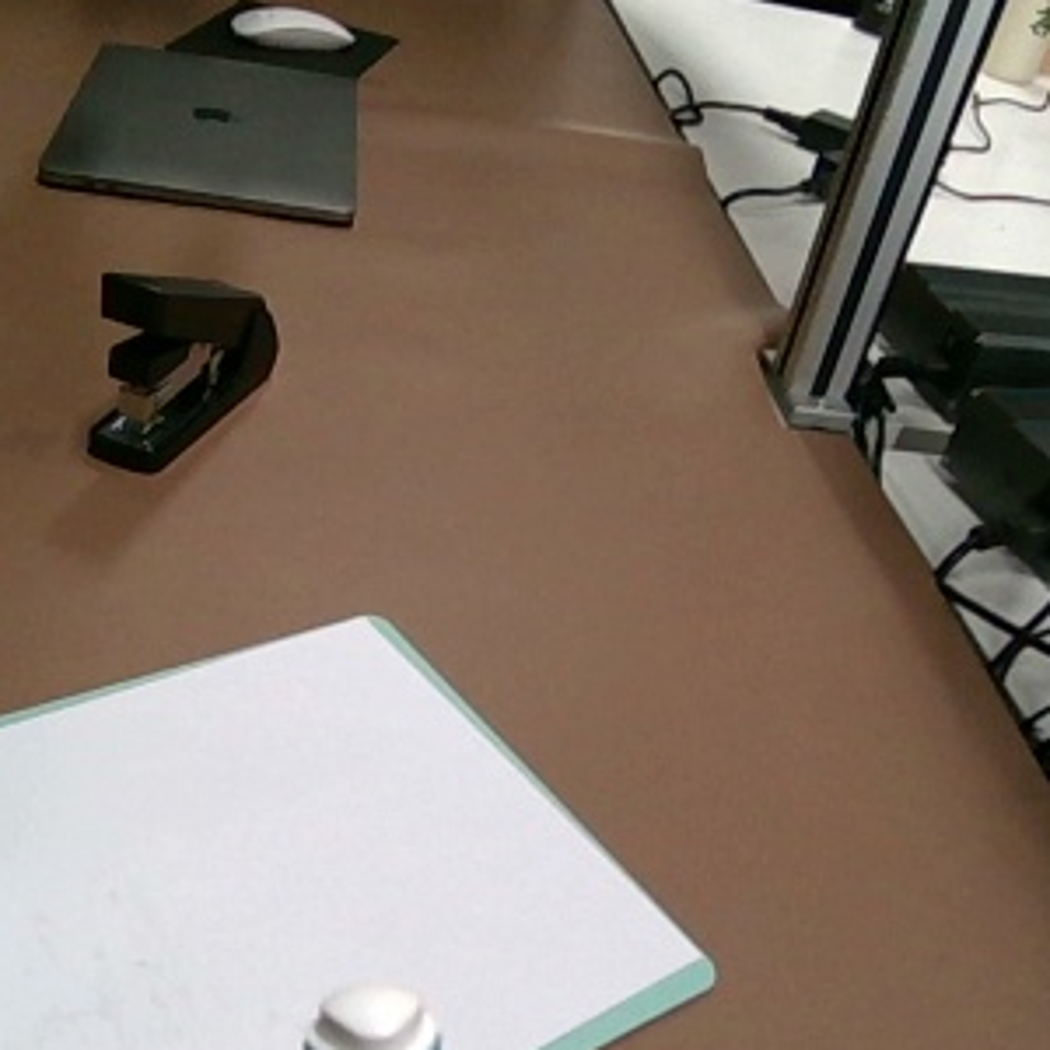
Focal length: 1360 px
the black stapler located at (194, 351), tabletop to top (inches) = 3.4
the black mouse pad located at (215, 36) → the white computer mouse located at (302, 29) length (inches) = 3.1
